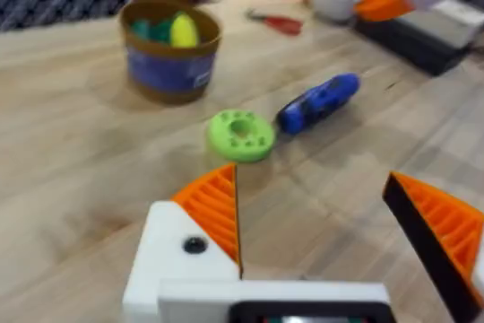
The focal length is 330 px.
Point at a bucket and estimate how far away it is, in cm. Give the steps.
Location: (169, 71)
Edge pixels: (126, 52), (215, 52)
Apparent span = 215 - 126 = 89 px
Physical span ≈ 11.5 cm
Depth = focal length * physical span / apparent span = 330 * 11.5 / 89 = 42.6 cm
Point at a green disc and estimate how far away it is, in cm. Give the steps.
Location: (239, 133)
Edge pixels: (208, 128), (273, 144)
Apparent span = sqrt((273 - 208)^2 + (144 - 128)^2) = 67 px
Physical span ≈ 8.8 cm
Depth = focal length * physical span / apparent span = 330 * 8.8 / 67 = 43.3 cm
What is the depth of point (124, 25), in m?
0.41
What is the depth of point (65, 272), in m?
0.29
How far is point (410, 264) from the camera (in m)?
0.38
